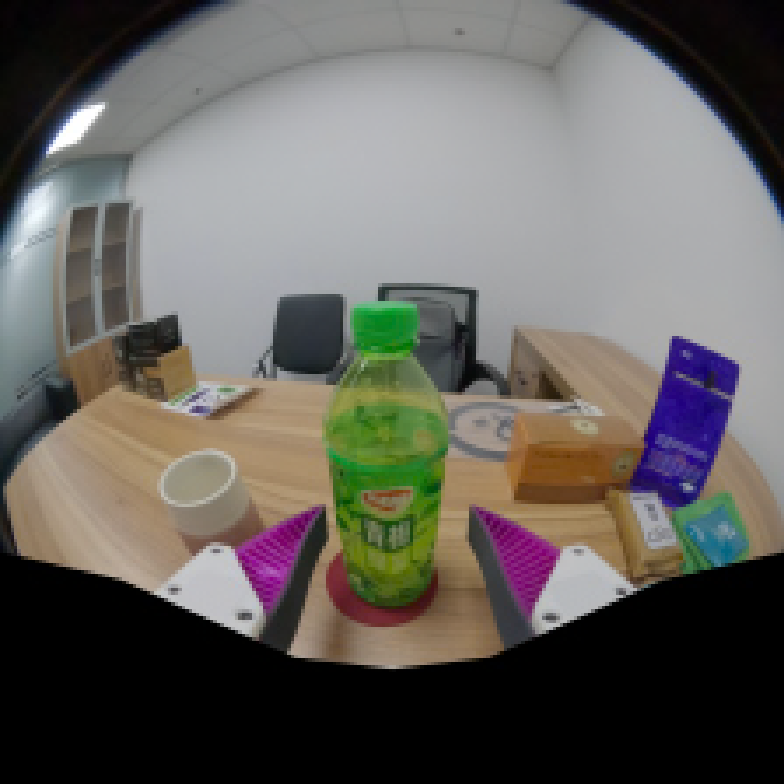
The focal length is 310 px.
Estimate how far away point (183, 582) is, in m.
0.060
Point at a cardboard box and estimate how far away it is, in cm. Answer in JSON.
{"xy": [554, 460], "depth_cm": 26.3}
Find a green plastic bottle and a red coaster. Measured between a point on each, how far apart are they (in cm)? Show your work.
Green plastic bottle: pixel (386, 421), depth: about 12.7 cm
Red coaster: pixel (337, 589), depth: about 19.7 cm
Offset in the image plane: about 14.7 cm
Depth offset = 19.7 - 12.7 = 7.0 cm
Distance = sqrt(offset in the image plane^2 + depth offset^2) = sqrt(14.7^2 + 7.0^2) = 16.3 cm
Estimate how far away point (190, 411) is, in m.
0.459
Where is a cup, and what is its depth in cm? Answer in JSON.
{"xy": [215, 512], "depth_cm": 17.9}
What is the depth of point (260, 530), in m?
0.229
